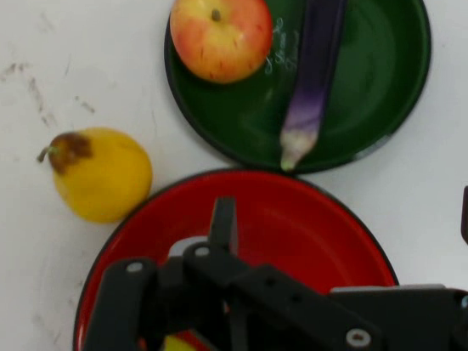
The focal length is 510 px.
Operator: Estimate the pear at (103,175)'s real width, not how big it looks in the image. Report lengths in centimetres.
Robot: approximately 7.0 centimetres
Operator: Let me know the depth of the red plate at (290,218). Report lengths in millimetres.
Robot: approximately 411 millimetres
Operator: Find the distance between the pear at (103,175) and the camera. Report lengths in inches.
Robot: approximately 15.0 inches
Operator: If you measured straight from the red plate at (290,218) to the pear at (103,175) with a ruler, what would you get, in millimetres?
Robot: approximately 147 millimetres
